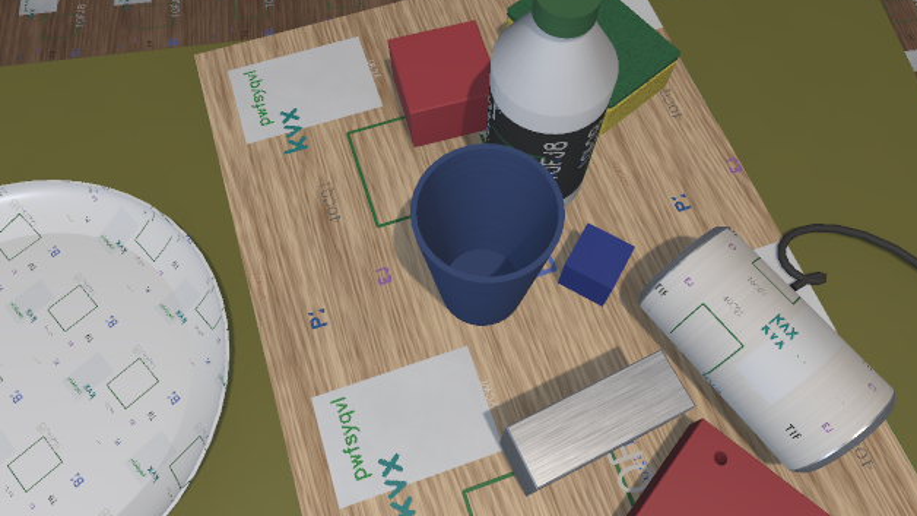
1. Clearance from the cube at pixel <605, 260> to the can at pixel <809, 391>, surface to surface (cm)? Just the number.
1.4
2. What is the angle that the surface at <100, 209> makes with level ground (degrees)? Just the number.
32
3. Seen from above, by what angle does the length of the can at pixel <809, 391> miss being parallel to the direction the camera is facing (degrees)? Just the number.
37
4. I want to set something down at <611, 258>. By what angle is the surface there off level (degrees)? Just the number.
0
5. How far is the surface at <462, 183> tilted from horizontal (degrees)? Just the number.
84
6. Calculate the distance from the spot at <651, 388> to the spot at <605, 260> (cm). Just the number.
8.5
